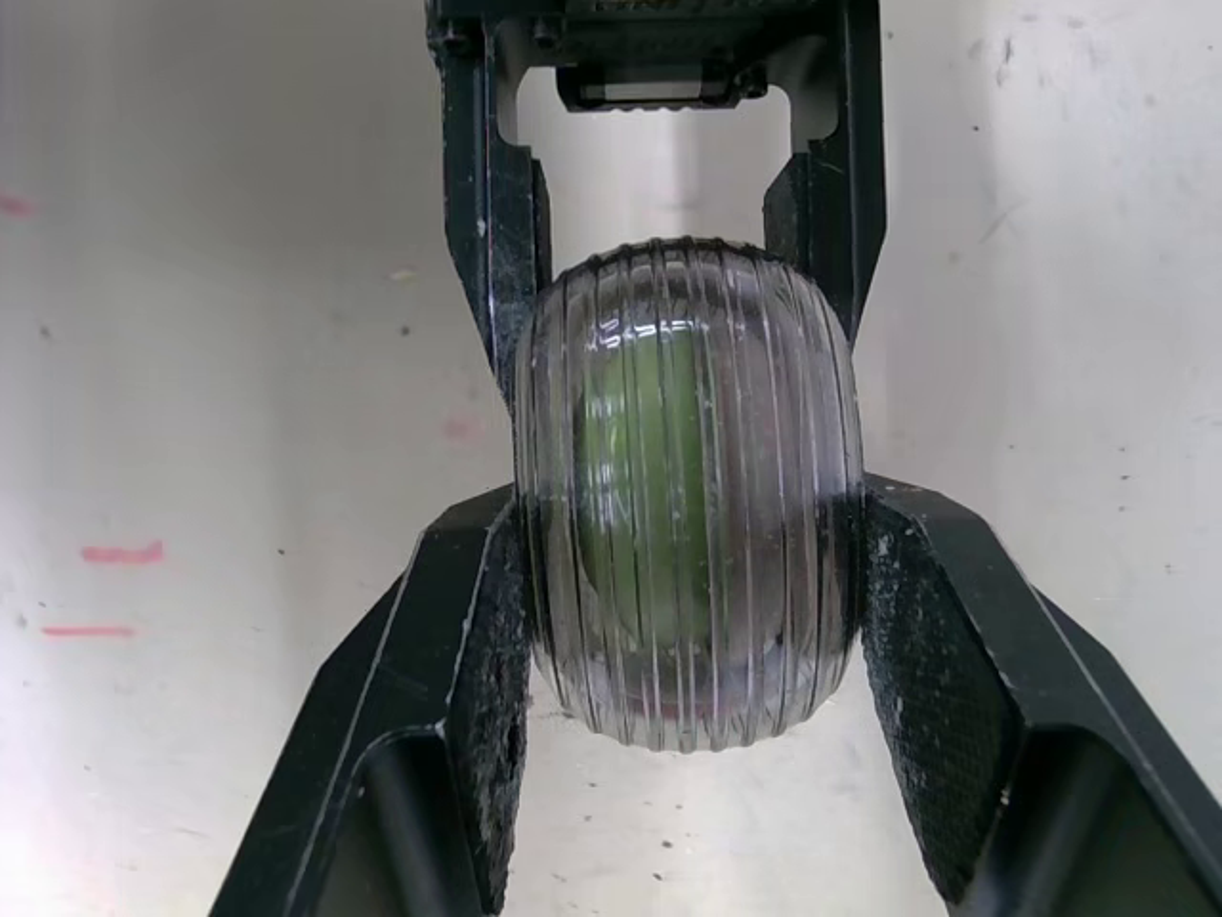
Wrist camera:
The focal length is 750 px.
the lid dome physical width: 4.2 cm
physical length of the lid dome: 6.5 cm
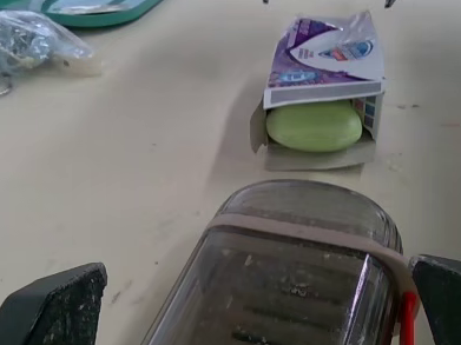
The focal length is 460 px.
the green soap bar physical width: 2.4 cm
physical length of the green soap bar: 4.8 cm
